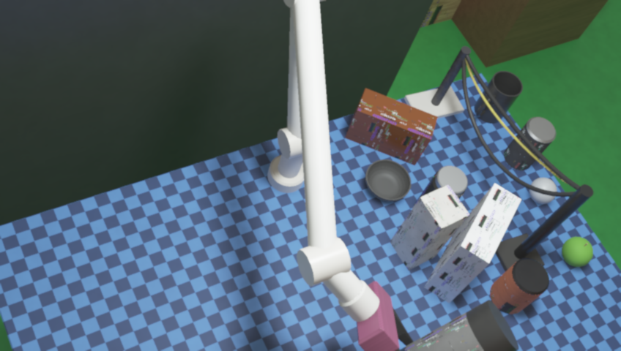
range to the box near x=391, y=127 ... 1.52 m
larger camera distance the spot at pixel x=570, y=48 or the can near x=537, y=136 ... The spot at pixel x=570, y=48
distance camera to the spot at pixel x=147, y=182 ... 1.44 m
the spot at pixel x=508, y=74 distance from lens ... 1.65 m
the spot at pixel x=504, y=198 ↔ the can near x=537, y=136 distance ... 0.25 m
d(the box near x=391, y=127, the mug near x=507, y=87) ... 0.34 m
